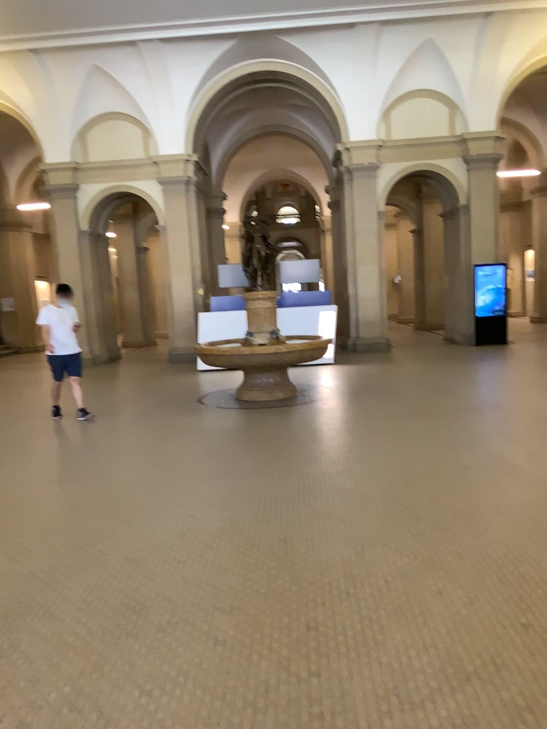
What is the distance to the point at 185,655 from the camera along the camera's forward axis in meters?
2.46

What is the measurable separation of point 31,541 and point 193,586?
4.31 feet

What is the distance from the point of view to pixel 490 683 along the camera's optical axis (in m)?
2.20

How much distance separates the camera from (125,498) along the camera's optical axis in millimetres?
4406

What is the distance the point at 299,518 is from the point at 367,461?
1.25m

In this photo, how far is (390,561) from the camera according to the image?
3.19m

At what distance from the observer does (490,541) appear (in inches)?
132

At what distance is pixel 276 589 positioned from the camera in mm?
2963

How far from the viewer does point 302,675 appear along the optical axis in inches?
90.5

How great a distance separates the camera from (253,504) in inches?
164

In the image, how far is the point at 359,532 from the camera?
3592 mm

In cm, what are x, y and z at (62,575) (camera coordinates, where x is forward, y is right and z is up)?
(326, -114, -115)

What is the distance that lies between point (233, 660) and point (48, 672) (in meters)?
0.74

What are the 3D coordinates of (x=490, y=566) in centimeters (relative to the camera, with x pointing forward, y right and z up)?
(306, 109, -103)

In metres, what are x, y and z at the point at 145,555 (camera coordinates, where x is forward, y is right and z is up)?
(3.44, -0.73, -1.10)
